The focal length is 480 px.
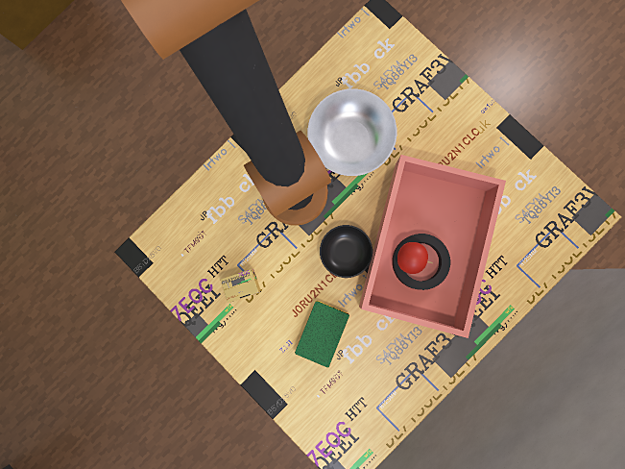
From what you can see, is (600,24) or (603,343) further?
(600,24)

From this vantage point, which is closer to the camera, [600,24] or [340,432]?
[340,432]

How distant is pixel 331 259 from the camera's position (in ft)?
3.201

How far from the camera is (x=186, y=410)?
1626 mm

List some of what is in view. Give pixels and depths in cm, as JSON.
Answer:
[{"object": "box", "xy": [240, 285], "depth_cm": 94.8}, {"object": "bowl", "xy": [352, 132], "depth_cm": 99.8}, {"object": "sponge", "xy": [322, 333], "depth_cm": 94.6}]

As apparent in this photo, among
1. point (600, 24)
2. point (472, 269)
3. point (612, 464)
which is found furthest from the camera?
point (600, 24)

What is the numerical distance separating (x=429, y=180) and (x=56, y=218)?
1344mm

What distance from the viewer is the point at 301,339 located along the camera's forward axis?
947mm

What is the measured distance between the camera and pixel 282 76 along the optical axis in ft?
5.613

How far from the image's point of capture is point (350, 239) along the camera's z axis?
38.59 inches

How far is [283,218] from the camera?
957mm

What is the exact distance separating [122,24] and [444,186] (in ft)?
4.565

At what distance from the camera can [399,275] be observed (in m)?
0.948

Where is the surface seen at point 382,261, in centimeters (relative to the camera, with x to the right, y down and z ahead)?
(14.1, 5.5, 97.5)

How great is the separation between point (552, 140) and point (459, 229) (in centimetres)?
91.3

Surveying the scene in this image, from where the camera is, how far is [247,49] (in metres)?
0.479

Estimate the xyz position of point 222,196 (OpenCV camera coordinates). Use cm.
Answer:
(-18.7, -7.8, 100.1)

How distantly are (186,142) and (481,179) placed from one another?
1119 millimetres
